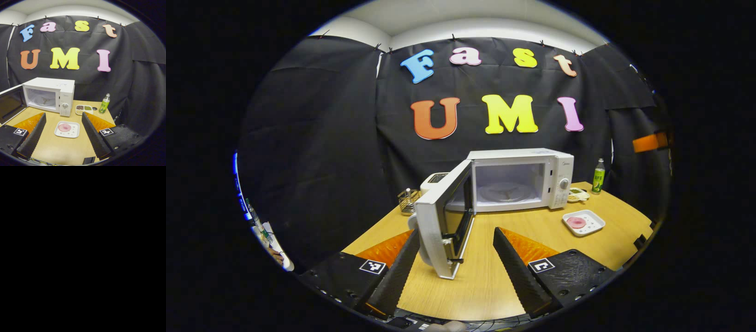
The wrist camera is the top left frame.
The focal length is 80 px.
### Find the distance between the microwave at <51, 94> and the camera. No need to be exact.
approximately 0.65 m

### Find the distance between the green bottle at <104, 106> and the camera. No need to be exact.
approximately 0.57 m

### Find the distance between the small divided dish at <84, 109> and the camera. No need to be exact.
approximately 0.63 m

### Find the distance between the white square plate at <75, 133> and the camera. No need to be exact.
approximately 0.35 m

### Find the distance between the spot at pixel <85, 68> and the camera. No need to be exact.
approximately 0.84 m

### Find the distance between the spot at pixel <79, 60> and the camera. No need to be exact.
approximately 0.82 m

